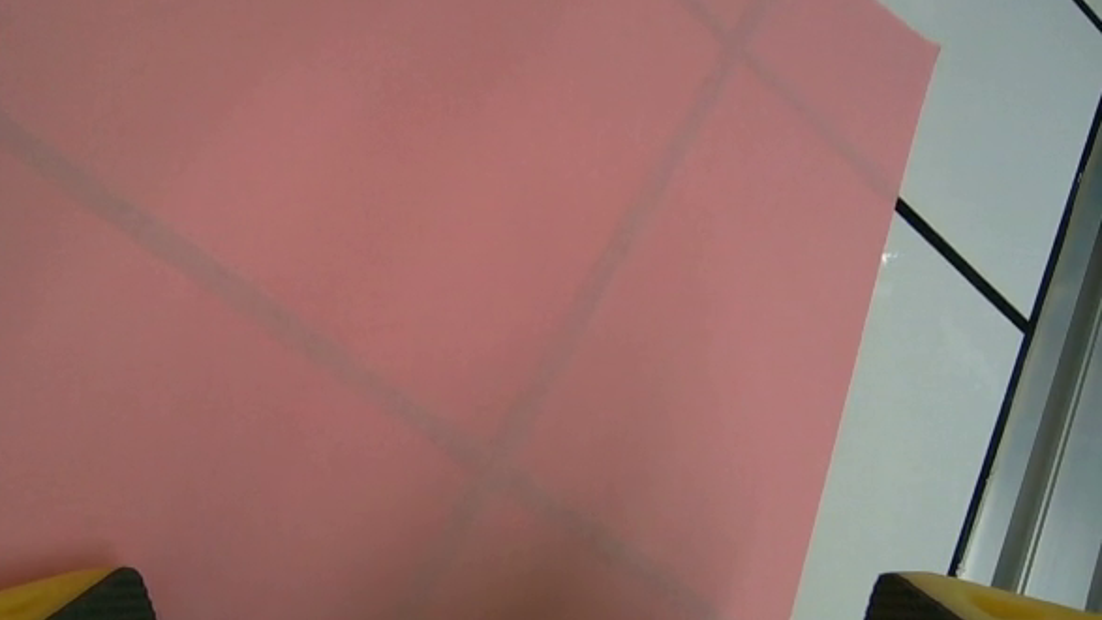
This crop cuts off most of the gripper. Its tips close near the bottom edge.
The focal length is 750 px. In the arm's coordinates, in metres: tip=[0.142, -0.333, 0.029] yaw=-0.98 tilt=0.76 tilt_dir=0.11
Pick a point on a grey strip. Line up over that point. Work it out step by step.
Grey strip: at (1069, 406)
Going straight down, the gripper lands at: (450, 583)
Error right in the picture: about 0.156 m
Error up in the picture: about 0.033 m
Picture right, in the arm's axes = (cos(yaw), sin(yaw)) = (cos(-0.98), sin(-0.98)) = (0.557, -0.830)
Picture up, in the arm's axes = (-sin(yaw), cos(yaw)) = (0.830, 0.557)
Move = error right * picture right + error up * picture up = 0.156 * (0.557, -0.830) + 0.033 * (0.830, 0.557) = (0.114, -0.111) m
Target = tip + move = (0.142, -0.333) + (0.114, -0.111) = (0.256, -0.444) m
Length of the move = sqrt(0.114^2 + (-0.111)^2) = 0.159 m
Lined up before the move (within 0.02 m)? 0.159 >= 0.02, so no
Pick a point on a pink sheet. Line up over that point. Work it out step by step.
Pink sheet: at (370, 256)
Going straight down, the gripper lands at: (450, 583)
Error right in the picture: about -0.015 m
Error up in the picture: about 0.050 m
Picture right, in the arm's axes = (cos(yaw), sin(yaw)) = (cos(-0.98), sin(-0.98)) = (0.557, -0.830)
Picture up, in the arm's axes = (-sin(yaw), cos(yaw)) = (0.830, 0.557)
Move = error right * picture right + error up * picture up = -0.015 * (0.557, -0.830) + 0.050 * (0.830, 0.557) = (0.033, 0.040) m
Target = tip + move = (0.142, -0.333) + (0.033, 0.040) = (0.175, -0.293) m
Length of the move = sqrt(0.033^2 + 0.040^2) = 0.052 m
Lined up before the move (within 0.02 m)? 0.052 >= 0.02, so no
